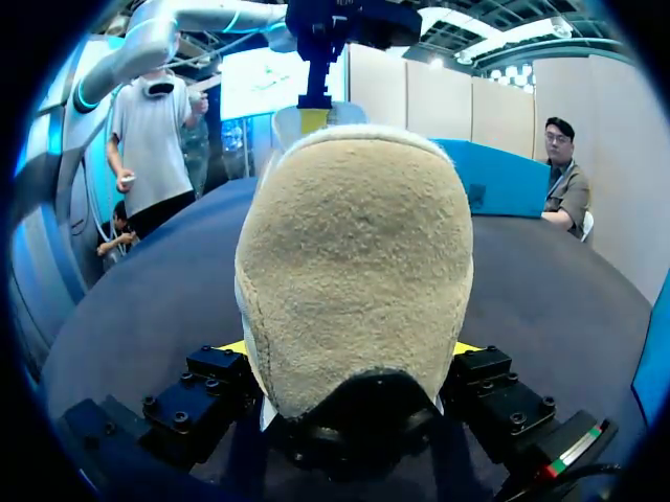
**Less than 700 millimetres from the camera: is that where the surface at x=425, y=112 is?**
No

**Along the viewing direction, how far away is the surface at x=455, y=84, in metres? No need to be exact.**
About 1.66 metres from the camera.

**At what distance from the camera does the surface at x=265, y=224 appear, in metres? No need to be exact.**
Its depth is about 0.05 metres.

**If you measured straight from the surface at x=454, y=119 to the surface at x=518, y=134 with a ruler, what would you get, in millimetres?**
Roughly 856 millimetres in a straight line.

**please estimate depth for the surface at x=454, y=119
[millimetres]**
1867 millimetres from the camera.

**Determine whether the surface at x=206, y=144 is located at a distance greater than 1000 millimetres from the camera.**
Yes

